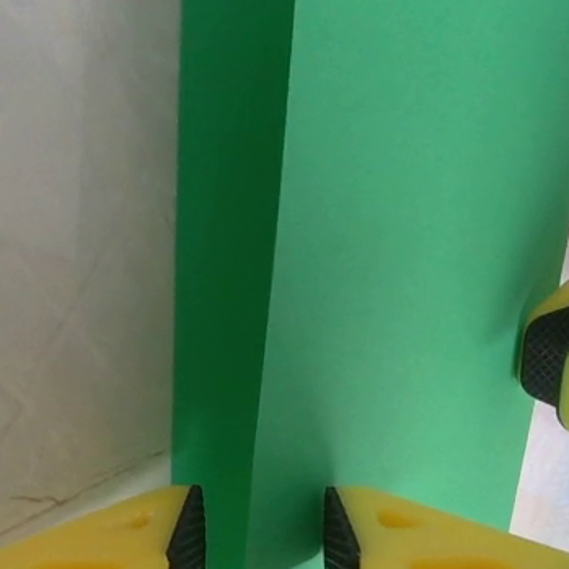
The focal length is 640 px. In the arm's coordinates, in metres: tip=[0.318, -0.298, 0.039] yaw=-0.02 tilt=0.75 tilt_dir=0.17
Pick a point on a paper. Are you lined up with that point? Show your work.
Paper: pixel (431, 176)
Where the gripper would land if lowered vertically: (263, 518)
Gap right in the image ≈ 0.030 m
Gap up in the image ≈ 0.047 m
Image right, in the arm's axes = (cos(yaw), sin(yaw)) = (cos(-0.02), sin(-0.02)) = (1.000, -0.020)
Image up, in the arm's axes = (-sin(yaw), cos(yaw)) = (0.020, 1.000)
Move = gap right × image right + gap up × image up = 0.030 × (1.000, -0.020) + 0.047 × (0.020, 1.000) = (0.031, 0.046) m
Target = tip + move = (0.318, -0.298) + (0.031, 0.046) = (0.349, -0.252) m
Distance to move = √(0.031² + 0.046²) = 0.055 m
Lined up (within 0.02 m)? 0.055 ≥ 0.02, so no
